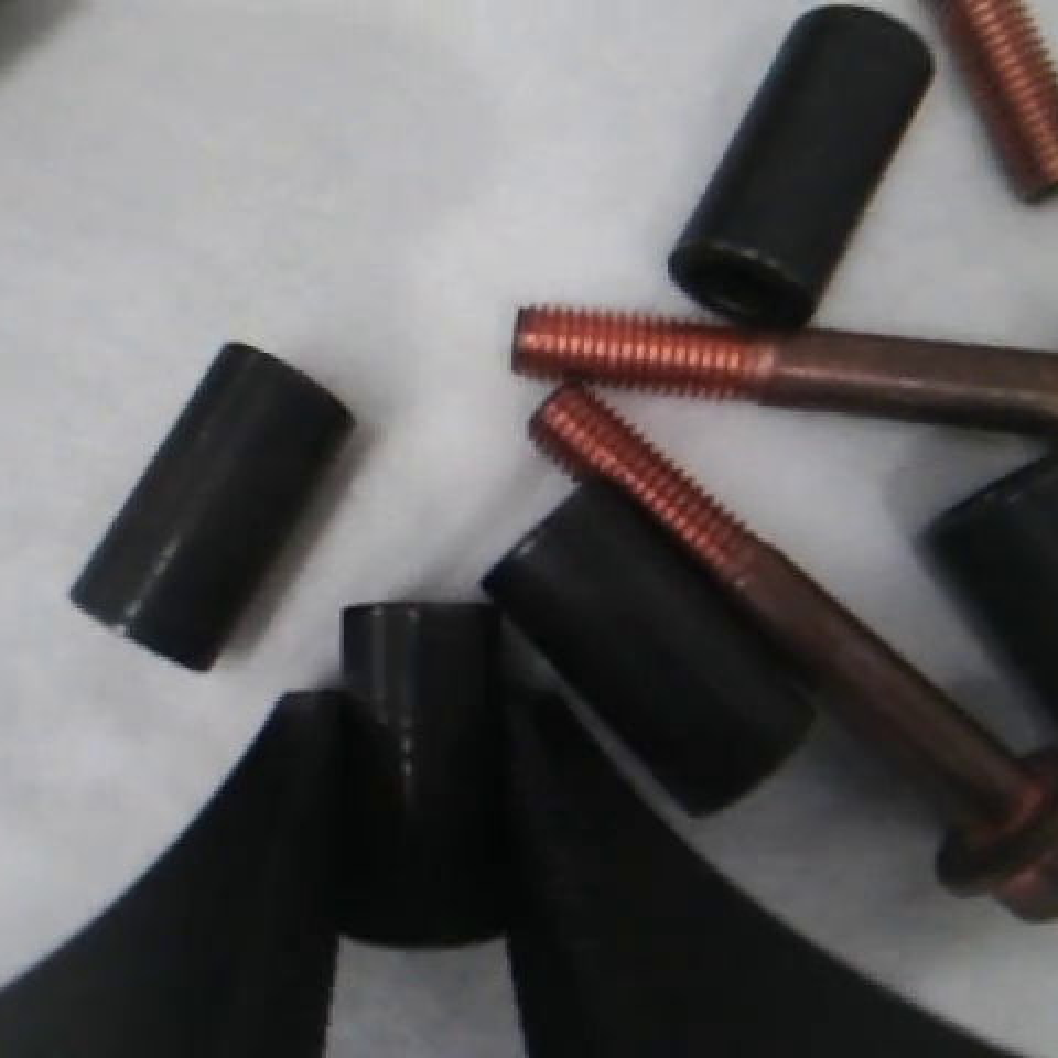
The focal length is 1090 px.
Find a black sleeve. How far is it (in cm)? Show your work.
Location: (424, 774)
Edges: (420, 602), (426, 945)
Apparent span = √((426 - 420)² + (945 - 602)²) = 343 px
Actual span ≈ 3.2 cm
Depth = focal length · actual span / apparent span = 1090 · 3.2 / 343 = 10.2 cm
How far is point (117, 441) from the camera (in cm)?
13.1
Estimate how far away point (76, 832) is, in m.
0.124
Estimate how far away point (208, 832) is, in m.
0.086
